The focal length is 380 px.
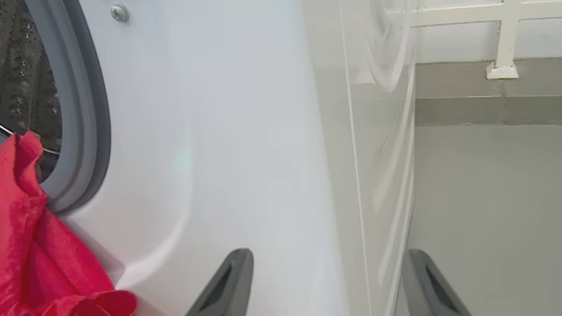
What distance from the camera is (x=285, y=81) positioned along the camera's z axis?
155 mm

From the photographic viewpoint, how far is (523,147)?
754mm

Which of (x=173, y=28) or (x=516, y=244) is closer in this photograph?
(x=173, y=28)

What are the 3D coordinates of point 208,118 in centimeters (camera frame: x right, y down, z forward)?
(-3.4, -1.8, 18.0)

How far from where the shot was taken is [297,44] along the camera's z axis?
14.6cm

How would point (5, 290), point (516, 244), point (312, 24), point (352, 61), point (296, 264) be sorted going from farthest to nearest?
point (516, 244) > point (5, 290) > point (296, 264) > point (352, 61) > point (312, 24)

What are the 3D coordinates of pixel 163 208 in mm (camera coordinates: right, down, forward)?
(-81, 35, 262)

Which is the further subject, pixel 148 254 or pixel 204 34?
pixel 148 254

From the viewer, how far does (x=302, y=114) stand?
161mm

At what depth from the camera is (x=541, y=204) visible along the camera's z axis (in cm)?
60.9

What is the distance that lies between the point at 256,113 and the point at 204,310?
4.23 inches

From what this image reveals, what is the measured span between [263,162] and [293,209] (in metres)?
0.030

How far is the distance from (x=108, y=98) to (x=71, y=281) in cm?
18.8

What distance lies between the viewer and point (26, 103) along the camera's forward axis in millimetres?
466

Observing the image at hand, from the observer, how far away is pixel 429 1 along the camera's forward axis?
0.887 meters

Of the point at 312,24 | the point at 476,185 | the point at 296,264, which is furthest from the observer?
the point at 476,185

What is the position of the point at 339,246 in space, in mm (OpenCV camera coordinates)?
(30, 48, 199)

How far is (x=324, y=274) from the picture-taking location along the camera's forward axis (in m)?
0.214

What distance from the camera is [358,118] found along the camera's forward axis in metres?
0.201

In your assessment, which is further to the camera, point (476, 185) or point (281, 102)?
point (476, 185)

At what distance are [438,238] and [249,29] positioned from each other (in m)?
0.540

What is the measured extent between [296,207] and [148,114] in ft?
0.323

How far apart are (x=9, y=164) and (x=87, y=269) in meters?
0.106
